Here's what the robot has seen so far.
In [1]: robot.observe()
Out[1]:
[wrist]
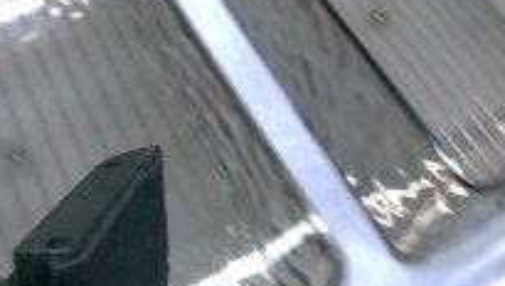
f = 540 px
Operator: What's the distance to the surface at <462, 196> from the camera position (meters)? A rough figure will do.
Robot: From the viewpoint of this photo, the surface at <462, 196> is 0.17 metres away.
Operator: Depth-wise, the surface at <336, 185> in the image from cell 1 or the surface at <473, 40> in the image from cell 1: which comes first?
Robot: Of the two, the surface at <336, 185> in the image from cell 1 and the surface at <473, 40> in the image from cell 1, the one nearest the camera is the surface at <336, 185> in the image from cell 1.
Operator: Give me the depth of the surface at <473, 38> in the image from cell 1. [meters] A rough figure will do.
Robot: The surface at <473, 38> in the image from cell 1 is at a depth of 0.30 metres.
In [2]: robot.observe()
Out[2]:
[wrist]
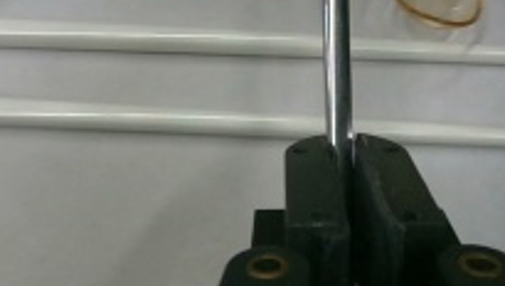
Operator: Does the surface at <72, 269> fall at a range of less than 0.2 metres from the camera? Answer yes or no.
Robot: Yes.
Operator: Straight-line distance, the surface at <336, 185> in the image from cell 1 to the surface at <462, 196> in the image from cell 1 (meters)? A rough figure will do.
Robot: From the surface at <336, 185> in the image from cell 1 to the surface at <462, 196> in the image from cell 1 it is 0.08 metres.
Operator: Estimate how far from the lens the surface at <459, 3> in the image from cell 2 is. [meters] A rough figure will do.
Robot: The surface at <459, 3> in the image from cell 2 appears at a camera distance of 0.16 metres.
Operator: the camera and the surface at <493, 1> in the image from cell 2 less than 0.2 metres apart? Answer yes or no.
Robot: Yes.
